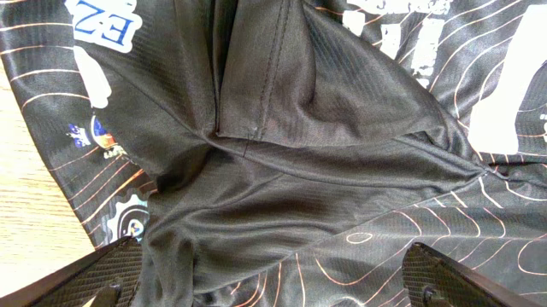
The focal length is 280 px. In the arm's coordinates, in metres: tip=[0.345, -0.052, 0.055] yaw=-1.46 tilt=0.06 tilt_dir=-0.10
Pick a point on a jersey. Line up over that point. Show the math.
Jersey: at (282, 170)
Where the gripper would land: (271, 173)
Gap right in the image: about 0.005 m
Gap up in the image: about 0.002 m
Image right, in the arm's axes = (cos(yaw), sin(yaw)) = (cos(-1.46), sin(-1.46)) = (0.111, -0.994)
Image up, in the arm's axes = (-sin(yaw), cos(yaw)) = (0.994, 0.111)
Move = gap right * image right + gap up * image up = 0.005 * (0.111, -0.994) + 0.002 * (0.994, 0.111) = (0.003, -0.005) m
New position = tip + move = (0.345, -0.052) + (0.003, -0.005) = (0.348, -0.057) m
Distance to move = sqrt(0.003^2 + (-0.005)^2) = 0.006 m
Already lined up (within 0.02 m)? 0.006 < 0.02, so yes
